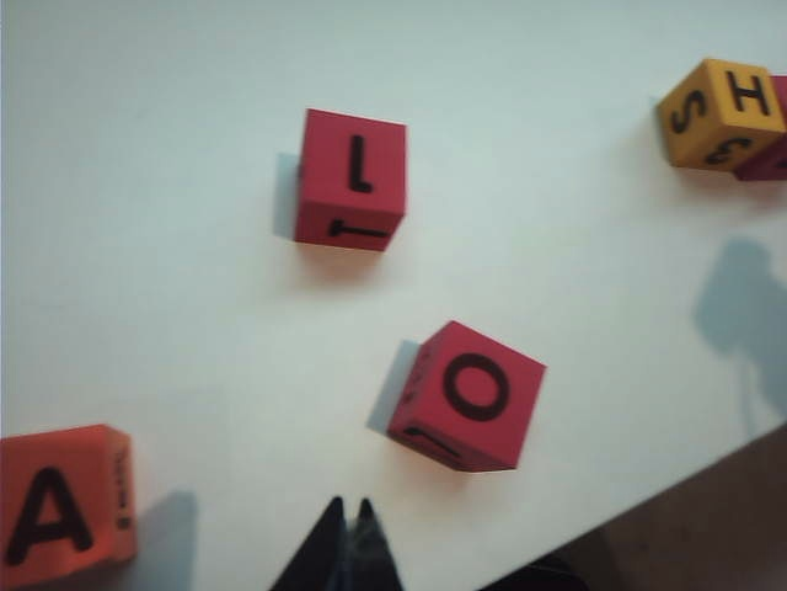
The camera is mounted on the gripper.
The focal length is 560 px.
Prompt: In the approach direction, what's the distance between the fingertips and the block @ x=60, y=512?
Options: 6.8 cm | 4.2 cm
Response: 6.8 cm

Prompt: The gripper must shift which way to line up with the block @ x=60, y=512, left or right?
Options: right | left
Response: left

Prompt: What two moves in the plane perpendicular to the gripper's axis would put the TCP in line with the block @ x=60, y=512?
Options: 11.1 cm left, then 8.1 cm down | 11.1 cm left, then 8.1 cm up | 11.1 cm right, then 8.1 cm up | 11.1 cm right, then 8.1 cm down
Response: 11.1 cm left, then 8.1 cm down

